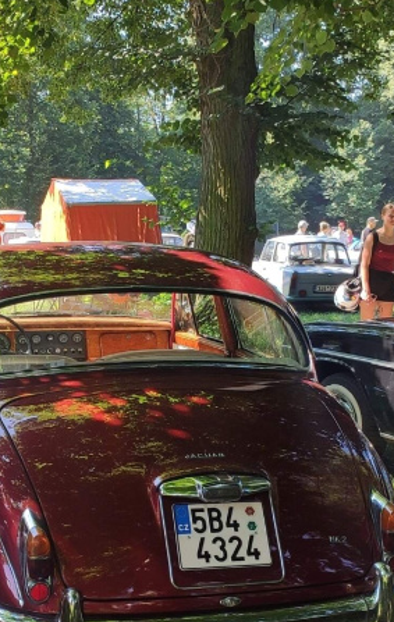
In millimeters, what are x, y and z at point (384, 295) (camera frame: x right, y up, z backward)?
(2010, 171, -10658)

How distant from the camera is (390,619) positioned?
3416 mm

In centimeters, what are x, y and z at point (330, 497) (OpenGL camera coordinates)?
(47, -66, -358)

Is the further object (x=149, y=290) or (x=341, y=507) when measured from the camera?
(x=149, y=290)

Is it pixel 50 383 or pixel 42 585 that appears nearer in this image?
pixel 42 585

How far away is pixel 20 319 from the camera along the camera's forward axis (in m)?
5.43

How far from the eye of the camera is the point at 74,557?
3.17 metres

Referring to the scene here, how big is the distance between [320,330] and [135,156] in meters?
54.5

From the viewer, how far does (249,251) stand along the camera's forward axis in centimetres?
1151

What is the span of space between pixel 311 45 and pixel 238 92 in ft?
15.7

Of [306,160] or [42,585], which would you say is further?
[306,160]

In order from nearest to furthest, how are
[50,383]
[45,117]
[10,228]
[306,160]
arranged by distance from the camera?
[50,383] → [306,160] → [10,228] → [45,117]

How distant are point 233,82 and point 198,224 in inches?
69.8

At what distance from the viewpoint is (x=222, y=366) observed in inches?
169

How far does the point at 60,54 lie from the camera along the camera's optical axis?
714 inches

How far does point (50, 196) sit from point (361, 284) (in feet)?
60.0

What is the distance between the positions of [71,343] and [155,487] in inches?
92.7

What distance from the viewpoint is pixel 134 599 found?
124 inches

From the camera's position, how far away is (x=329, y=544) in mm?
3446

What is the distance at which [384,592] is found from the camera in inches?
135

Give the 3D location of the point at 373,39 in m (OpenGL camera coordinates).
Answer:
(2.36, 3.62, -12.99)

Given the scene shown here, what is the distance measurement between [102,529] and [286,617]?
0.65 metres

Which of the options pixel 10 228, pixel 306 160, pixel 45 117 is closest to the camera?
pixel 306 160
